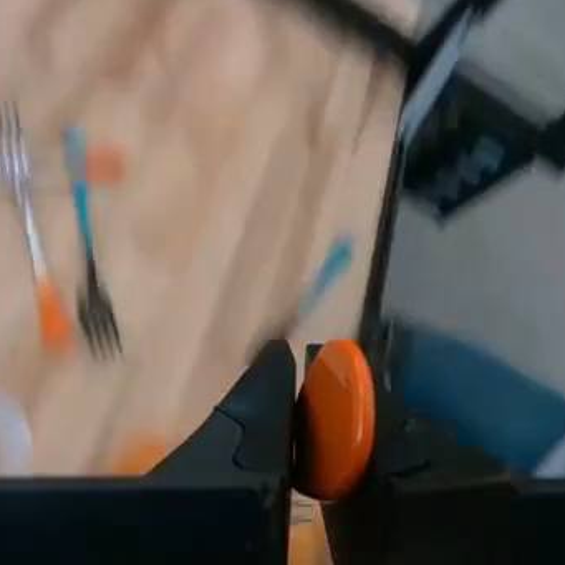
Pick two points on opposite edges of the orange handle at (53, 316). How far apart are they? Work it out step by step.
Actual size ≈ 5.3 cm
Opposite edges: (48, 281), (58, 348)
Size in the image = √((58 - 48)² + (348 - 281)²) = 68 px
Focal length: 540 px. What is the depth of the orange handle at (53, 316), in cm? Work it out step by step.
Depth = focal length × actual size / size in the image = 540 × 5.3 / 68 = 42.1 cm
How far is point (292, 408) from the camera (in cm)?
8.3
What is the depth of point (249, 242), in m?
0.508
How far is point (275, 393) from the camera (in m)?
0.082
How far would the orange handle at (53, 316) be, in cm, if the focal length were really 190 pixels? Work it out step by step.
Depth = focal length × actual size / size in the image = 190 × 5.3 / 68 = 14.8 cm
